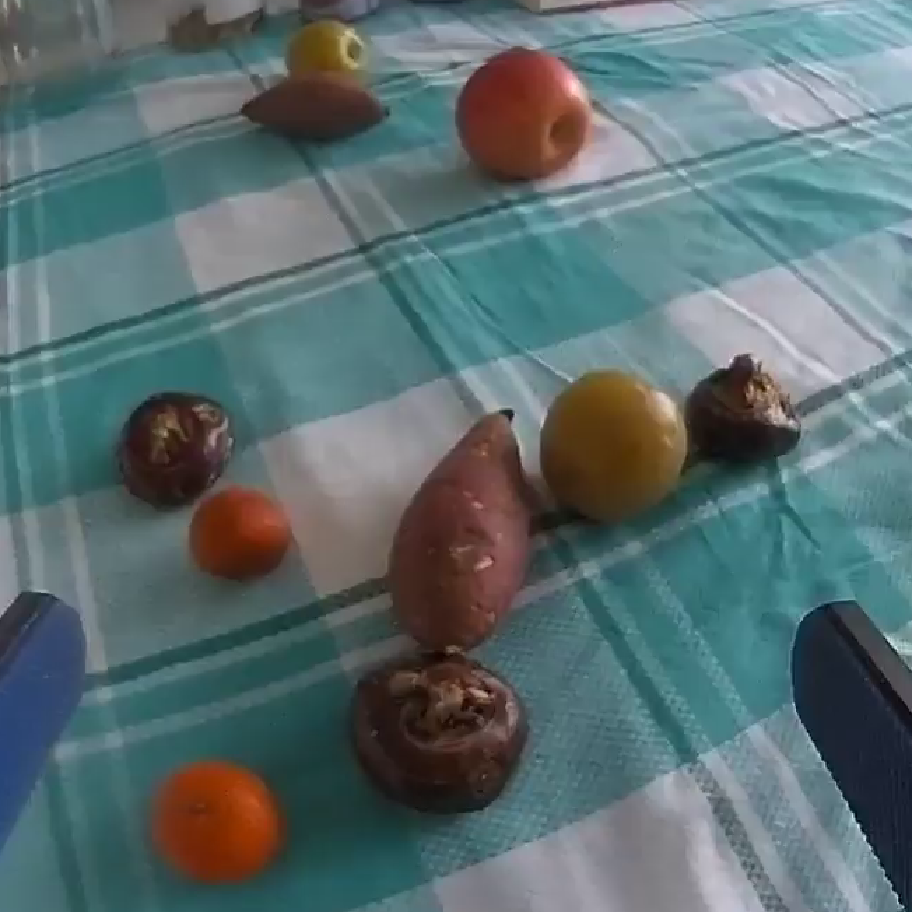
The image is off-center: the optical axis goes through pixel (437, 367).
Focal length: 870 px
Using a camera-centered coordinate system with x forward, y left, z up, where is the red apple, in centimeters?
(40.4, -4.5, 12.0)

